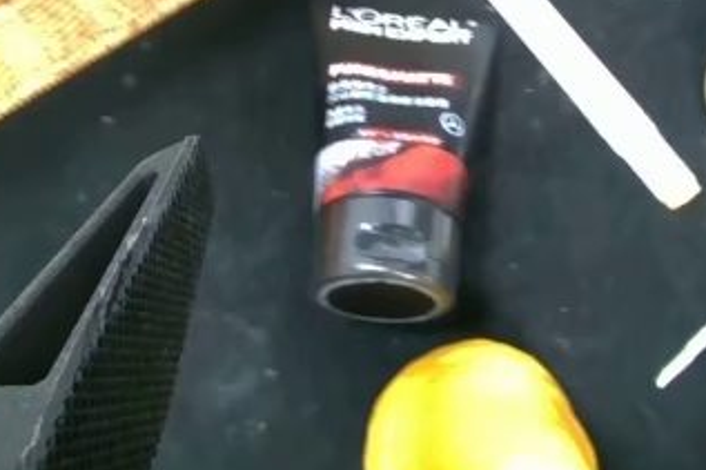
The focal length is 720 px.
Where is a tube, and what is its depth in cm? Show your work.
Position in the image: (404, 63)
Edges: (317, 157), (465, 174)
Span in the image = sqrt((465 - 317)^2 + (174 - 157)^2) = 149 px
Actual span: about 5.0 cm
Depth = focal length * actual span / span in the image = 720 * 5.0 / 149 = 24.2 cm
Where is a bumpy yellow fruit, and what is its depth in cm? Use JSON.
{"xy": [479, 457], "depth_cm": 18.9}
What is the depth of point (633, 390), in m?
0.26
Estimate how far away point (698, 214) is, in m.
0.28
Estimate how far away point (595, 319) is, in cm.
26.8
